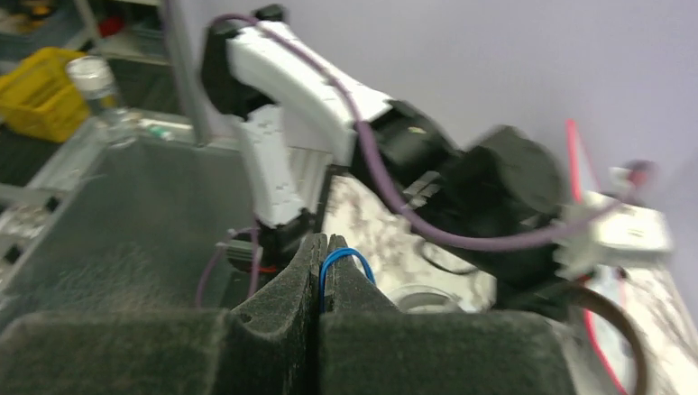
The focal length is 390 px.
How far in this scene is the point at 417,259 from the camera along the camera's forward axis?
0.775m

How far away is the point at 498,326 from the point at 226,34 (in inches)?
16.69

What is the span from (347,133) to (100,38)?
2799 mm

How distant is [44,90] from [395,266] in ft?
7.219

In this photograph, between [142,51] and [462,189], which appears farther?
[142,51]

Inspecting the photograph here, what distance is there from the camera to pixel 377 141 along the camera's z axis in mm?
335

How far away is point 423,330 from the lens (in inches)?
1.27

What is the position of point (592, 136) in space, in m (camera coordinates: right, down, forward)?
(0.494, -0.124, 0.794)

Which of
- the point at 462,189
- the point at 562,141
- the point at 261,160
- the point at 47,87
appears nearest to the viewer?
the point at 462,189

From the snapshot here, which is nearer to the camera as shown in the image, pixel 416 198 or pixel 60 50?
pixel 416 198

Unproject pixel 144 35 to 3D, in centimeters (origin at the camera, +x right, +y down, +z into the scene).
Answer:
(-126.1, -99.9, 236.2)

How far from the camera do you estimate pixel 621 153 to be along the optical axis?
81.7 centimetres

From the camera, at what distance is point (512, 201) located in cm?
26.7

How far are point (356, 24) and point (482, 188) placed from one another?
0.496 metres

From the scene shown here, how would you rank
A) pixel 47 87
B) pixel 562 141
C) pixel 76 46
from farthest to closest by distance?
1. pixel 76 46
2. pixel 47 87
3. pixel 562 141

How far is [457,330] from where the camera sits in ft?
0.106

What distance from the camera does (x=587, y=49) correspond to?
25.99 inches

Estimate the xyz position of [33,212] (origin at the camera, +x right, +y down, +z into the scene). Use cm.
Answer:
(-61.7, 2.9, 74.8)

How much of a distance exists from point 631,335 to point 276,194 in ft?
1.448

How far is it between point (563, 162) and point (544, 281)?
617mm

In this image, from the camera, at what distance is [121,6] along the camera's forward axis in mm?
2413

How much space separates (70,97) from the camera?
1.903 meters

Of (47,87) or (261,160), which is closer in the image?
(261,160)
